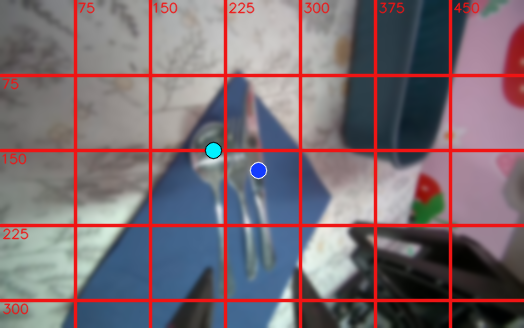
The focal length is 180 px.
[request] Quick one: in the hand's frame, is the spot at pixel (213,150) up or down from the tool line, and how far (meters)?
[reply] 0.041 m up
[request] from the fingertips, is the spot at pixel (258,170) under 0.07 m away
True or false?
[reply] False
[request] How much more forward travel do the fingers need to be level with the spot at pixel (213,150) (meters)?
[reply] Around 0.065 m
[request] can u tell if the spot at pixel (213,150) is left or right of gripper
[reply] Left
